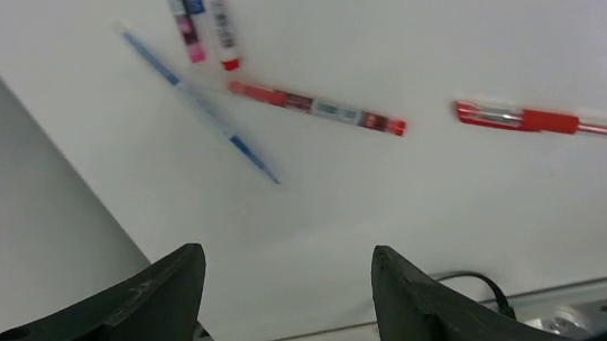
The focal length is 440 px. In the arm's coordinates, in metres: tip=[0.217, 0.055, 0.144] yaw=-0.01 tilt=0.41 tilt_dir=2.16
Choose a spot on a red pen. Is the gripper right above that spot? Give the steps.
Red pen: at (522, 119)
Where the gripper would land: (348, 113)
Gap right in the picture ≈ 0.098 m
Gap up in the picture ≈ 0.004 m
Picture right, in the arm's axes = (cos(yaw), sin(yaw)) = (cos(-0.01), sin(-0.01)) = (1.000, -0.010)
Picture up, in the arm's axes = (-sin(yaw), cos(yaw)) = (0.010, 1.000)
Move = gap right × picture right + gap up × picture up = 0.098 × (1.000, -0.010) + 0.004 × (0.010, 1.000) = (0.098, 0.003) m
New position = tip + move = (0.217, 0.055) + (0.098, 0.003) = (0.315, 0.058) m
Length of the move = √(0.098² + 0.003²) = 0.098 m
Lined up (within 0.02 m)? 0.098 ≥ 0.02, so no
